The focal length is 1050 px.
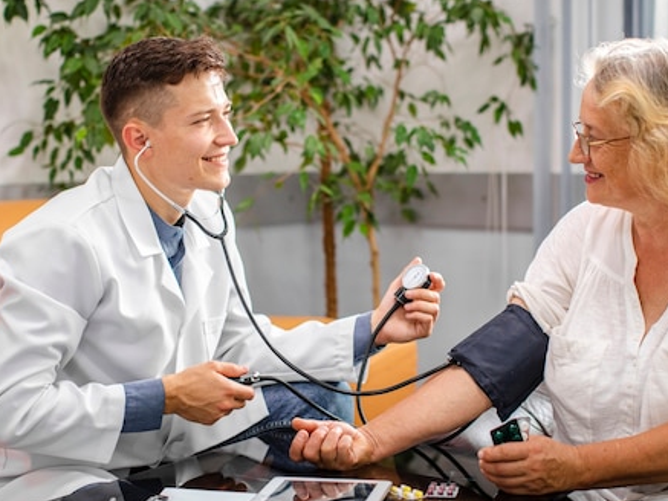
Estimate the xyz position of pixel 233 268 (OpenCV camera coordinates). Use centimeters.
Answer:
(-18, 3, 185)

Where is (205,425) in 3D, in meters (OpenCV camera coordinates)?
(-0.20, 0.27, 1.63)

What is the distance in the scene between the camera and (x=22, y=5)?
2698 millimetres

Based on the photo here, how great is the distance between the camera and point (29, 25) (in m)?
2.91

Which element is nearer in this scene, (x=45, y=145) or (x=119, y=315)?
(x=119, y=315)

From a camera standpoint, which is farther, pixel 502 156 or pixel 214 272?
pixel 502 156

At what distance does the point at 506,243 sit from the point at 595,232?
1.79 metres

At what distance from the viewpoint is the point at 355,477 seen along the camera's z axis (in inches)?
57.4

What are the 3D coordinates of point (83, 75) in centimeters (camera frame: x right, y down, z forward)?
(-66, -46, 277)

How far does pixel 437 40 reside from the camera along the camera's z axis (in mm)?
3153

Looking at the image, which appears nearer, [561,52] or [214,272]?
[214,272]

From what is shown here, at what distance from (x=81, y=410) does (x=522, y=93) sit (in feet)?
7.26

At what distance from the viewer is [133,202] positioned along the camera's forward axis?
1707 millimetres

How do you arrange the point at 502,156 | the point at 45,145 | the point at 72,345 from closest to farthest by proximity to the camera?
the point at 72,345 < the point at 45,145 < the point at 502,156

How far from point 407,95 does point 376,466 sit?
2.17 m

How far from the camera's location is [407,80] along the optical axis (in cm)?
370

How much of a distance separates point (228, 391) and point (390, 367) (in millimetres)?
1120

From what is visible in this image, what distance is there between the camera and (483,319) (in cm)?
358

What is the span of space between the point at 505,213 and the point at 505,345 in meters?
1.83

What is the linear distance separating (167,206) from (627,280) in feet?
2.47

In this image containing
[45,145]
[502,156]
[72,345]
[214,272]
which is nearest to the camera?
[72,345]

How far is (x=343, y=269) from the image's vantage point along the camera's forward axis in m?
4.00

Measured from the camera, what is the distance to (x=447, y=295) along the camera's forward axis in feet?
12.0
